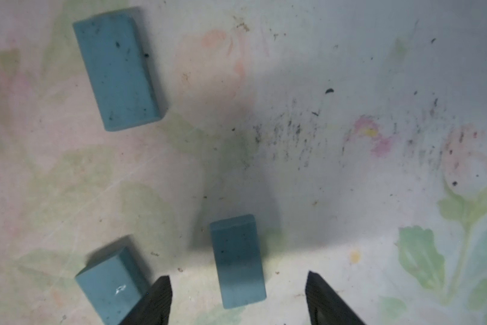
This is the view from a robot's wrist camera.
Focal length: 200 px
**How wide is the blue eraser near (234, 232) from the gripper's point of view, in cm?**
2.4 cm

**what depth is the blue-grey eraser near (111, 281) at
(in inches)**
4.1 in

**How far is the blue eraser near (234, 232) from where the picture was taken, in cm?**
10.7 cm

